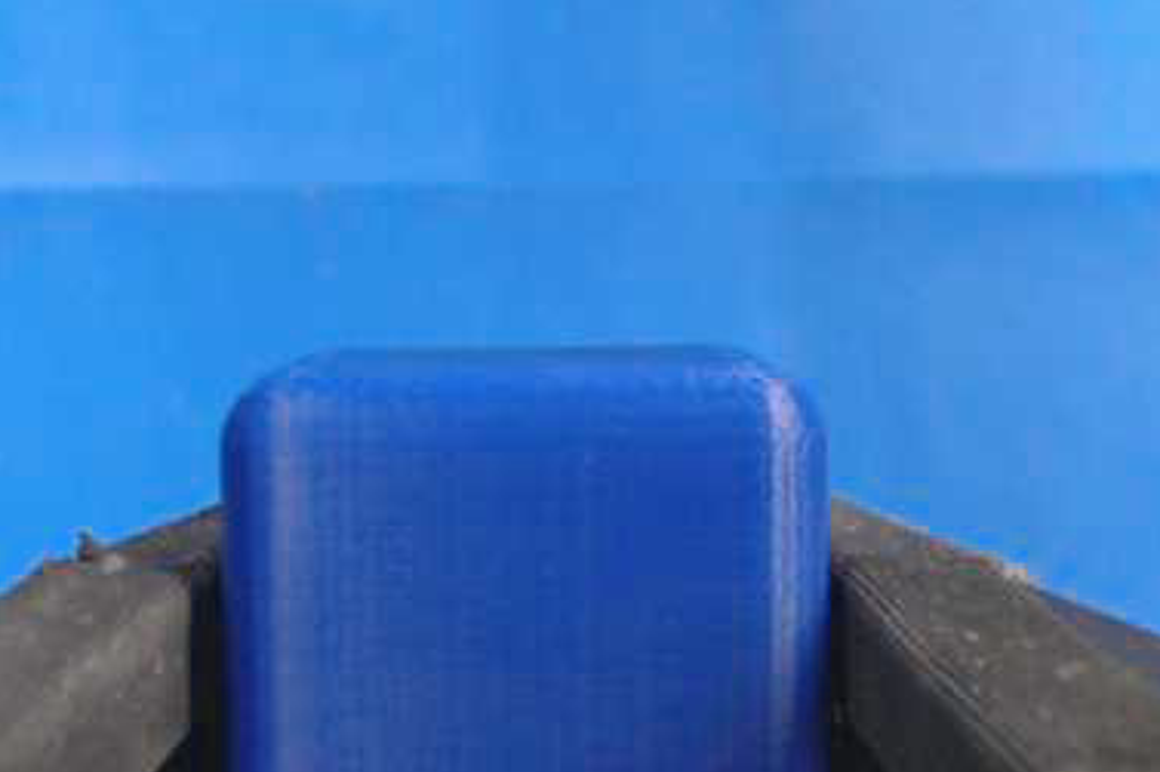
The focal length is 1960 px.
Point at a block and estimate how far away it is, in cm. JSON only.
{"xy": [527, 653], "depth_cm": 13.4}
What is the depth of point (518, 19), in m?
0.378
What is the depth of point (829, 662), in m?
0.137
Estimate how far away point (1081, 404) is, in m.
0.382
